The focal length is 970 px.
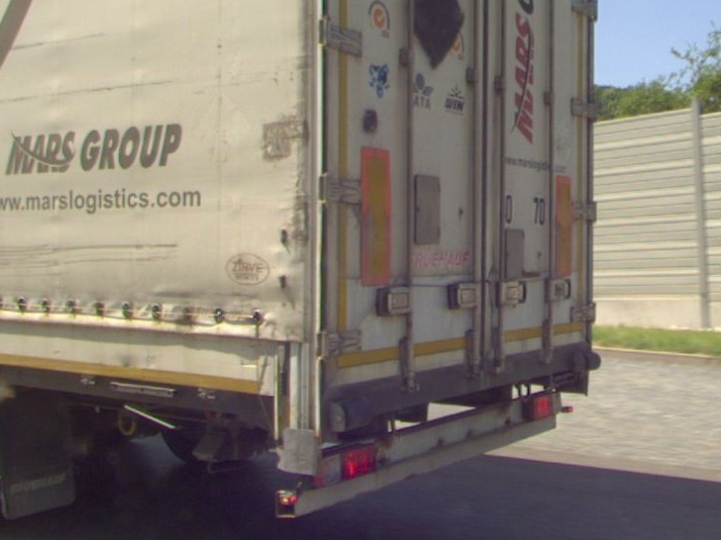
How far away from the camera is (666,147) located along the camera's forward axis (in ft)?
60.0

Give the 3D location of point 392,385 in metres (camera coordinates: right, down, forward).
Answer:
(0.13, 0.42, 3.70)

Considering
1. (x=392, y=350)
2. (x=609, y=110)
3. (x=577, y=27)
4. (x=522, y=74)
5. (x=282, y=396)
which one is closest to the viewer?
(x=392, y=350)

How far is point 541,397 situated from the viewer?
4.60 m

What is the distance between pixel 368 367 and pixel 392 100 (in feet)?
3.22

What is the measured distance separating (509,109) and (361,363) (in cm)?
137

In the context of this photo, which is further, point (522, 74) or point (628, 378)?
point (628, 378)

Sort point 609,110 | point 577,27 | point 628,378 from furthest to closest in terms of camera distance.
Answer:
point 628,378 > point 609,110 > point 577,27

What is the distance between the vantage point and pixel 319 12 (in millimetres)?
3874

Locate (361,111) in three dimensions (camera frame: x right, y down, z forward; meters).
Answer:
(0.01, -0.59, 3.74)

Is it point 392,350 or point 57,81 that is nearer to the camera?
point 392,350

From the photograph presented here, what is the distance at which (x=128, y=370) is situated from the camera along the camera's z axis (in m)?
4.63

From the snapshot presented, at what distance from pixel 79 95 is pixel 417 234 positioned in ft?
6.47

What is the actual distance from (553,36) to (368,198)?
1465 mm

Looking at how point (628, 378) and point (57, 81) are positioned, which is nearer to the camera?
point (57, 81)

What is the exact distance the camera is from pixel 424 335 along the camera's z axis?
3.83 meters

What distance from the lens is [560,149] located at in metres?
4.70

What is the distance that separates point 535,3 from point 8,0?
266cm

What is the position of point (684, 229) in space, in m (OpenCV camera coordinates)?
(6.25, -0.74, 18.10)

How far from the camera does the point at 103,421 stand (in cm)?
528

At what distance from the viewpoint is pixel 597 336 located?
5207 millimetres

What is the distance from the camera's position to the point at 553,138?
4610mm

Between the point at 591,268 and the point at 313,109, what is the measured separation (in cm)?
191
